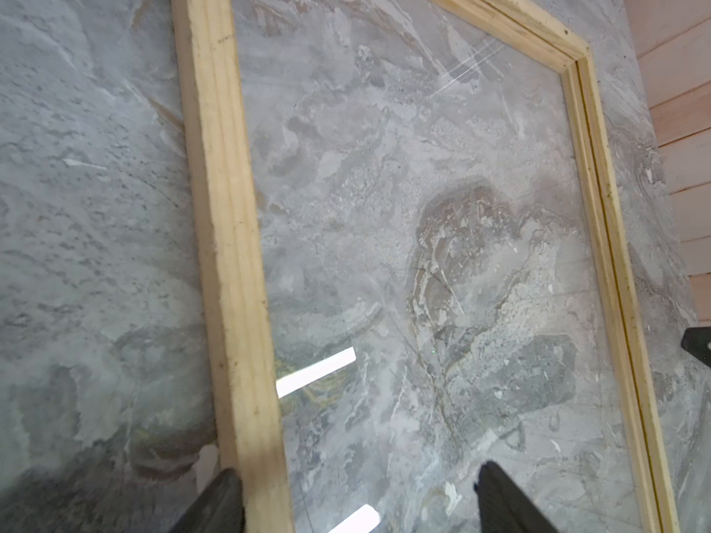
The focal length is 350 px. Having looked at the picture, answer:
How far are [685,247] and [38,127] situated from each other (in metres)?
0.72

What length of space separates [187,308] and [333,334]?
5.5 centimetres

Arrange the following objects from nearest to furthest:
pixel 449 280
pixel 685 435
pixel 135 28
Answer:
pixel 135 28 → pixel 449 280 → pixel 685 435

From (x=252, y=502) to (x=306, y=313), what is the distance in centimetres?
6.1

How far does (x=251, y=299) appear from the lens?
11.4cm

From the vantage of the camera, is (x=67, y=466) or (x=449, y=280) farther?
(x=449, y=280)

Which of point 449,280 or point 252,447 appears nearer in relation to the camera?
point 252,447

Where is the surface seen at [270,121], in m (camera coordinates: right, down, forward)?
(-0.034, -0.054, 0.145)

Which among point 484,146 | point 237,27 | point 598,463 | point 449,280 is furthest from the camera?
point 598,463

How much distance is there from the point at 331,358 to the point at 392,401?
3.6cm

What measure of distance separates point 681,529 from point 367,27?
19.35 inches

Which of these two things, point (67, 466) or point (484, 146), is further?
point (484, 146)

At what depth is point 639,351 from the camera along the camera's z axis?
0.976ft

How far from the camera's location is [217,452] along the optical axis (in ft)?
0.37

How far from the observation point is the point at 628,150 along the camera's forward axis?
1.335 feet

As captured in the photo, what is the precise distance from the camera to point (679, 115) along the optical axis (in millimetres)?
510

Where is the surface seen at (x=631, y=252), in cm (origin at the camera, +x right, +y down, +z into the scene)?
(28.4, -1.3, 36.3)

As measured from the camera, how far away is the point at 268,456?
4.24 inches

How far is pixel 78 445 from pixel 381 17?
0.21m

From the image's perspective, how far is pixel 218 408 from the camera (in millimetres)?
110

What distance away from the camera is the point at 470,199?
21.4 centimetres

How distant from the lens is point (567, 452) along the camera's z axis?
233mm

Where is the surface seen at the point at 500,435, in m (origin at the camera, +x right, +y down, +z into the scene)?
(0.081, 0.089, 0.195)
